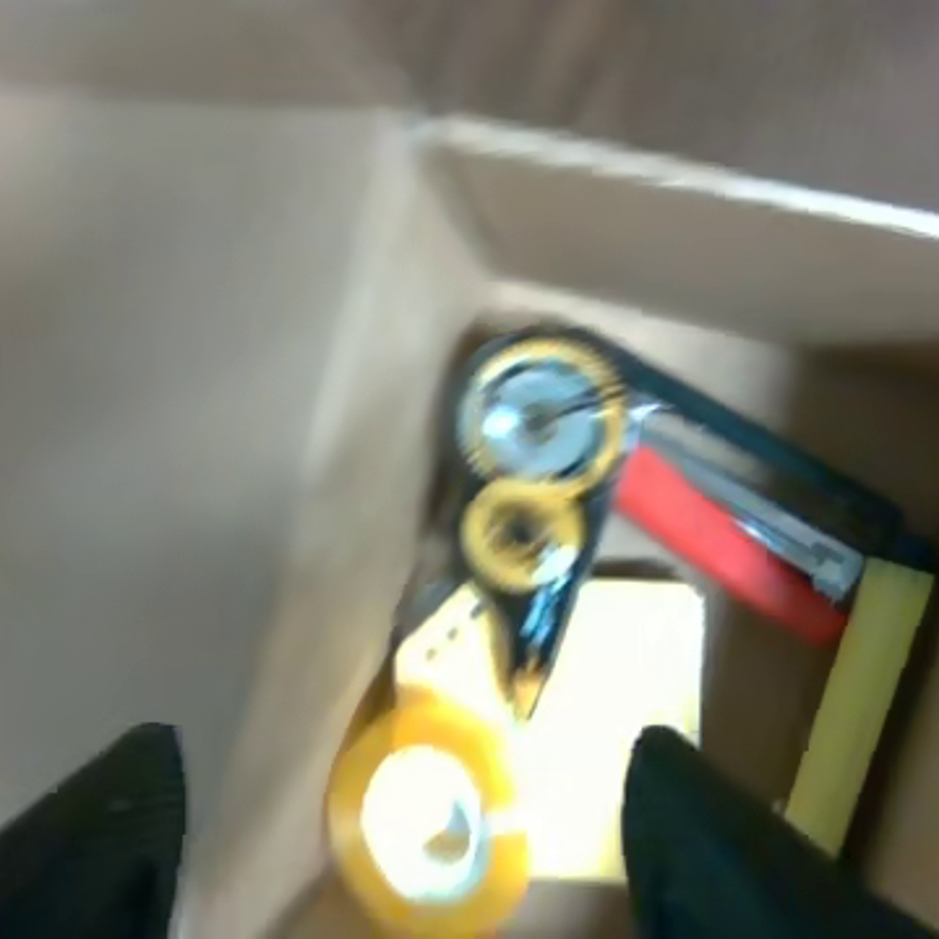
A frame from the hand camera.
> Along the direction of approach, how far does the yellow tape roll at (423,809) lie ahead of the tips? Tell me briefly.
0.089 m forward.
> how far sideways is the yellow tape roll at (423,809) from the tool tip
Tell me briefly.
0.008 m to the right, more or less.
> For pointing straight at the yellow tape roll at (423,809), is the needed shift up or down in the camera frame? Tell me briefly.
Go down to aim at the yellow tape roll at (423,809).
